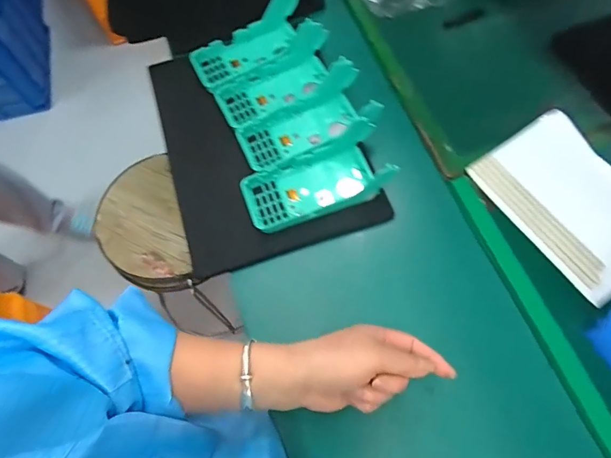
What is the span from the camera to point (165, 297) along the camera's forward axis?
1.107 metres

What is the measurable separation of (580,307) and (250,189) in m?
0.386

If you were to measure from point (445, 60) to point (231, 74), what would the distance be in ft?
1.001

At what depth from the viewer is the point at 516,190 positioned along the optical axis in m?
0.480

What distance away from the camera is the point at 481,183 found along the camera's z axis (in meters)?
0.480

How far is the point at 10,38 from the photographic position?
1.312 metres

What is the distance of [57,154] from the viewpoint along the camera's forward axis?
1.607m

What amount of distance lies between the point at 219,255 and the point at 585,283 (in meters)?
0.402

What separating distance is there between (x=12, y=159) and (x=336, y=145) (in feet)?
5.034

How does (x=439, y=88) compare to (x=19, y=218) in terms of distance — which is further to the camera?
(x=19, y=218)

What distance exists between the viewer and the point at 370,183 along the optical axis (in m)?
0.451

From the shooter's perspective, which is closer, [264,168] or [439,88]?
[264,168]

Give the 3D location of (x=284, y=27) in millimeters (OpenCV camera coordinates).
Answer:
(-32, -302, 592)

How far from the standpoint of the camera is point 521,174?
0.486 m

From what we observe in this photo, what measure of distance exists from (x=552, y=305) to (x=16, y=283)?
4.354 feet

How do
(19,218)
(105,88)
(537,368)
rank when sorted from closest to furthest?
(537,368)
(19,218)
(105,88)

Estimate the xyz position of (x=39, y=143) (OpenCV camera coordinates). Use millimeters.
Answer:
(-1043, -337, 1547)

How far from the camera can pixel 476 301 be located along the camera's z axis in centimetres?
48.1

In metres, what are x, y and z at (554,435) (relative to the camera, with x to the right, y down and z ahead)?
(0.248, 0.206, 0.398)

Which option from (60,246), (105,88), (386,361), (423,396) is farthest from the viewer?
(105,88)

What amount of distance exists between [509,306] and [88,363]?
0.425 metres

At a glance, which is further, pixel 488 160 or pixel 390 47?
pixel 390 47

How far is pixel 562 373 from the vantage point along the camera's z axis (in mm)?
409
